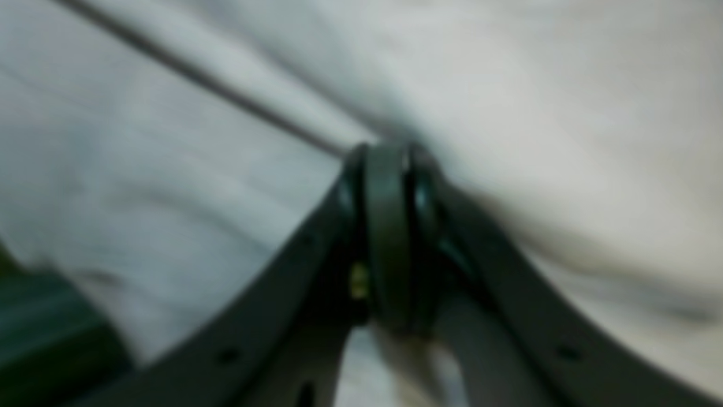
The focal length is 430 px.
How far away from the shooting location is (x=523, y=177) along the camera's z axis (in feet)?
0.392

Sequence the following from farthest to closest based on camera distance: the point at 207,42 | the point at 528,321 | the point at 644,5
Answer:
the point at 207,42
the point at 644,5
the point at 528,321

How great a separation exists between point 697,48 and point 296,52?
0.357 feet

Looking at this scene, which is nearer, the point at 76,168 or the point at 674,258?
the point at 674,258

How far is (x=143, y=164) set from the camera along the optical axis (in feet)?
0.532

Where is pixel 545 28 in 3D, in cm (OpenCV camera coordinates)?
(4.9, -4.6, 11.0)

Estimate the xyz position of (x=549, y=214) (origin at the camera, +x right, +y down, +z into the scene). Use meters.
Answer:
(0.054, 0.003, 0.119)

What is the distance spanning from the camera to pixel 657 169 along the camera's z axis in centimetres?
10.8

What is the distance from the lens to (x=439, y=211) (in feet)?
0.306

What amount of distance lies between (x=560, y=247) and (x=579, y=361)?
0.236 feet

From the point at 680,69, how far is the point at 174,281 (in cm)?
17.7

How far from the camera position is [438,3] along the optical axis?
0.118 m

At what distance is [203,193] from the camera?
0.157 metres

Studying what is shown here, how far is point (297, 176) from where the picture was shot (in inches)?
5.66

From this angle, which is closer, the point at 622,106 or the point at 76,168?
the point at 622,106

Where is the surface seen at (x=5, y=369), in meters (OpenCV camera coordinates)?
(-0.169, 0.079, 0.220)

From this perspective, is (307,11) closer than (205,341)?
No

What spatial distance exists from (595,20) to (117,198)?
0.554ft

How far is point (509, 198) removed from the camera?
122 millimetres

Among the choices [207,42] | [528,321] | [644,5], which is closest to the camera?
[528,321]

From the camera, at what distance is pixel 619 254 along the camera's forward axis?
0.378 ft

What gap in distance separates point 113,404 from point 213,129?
110mm

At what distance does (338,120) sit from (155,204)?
0.255 feet
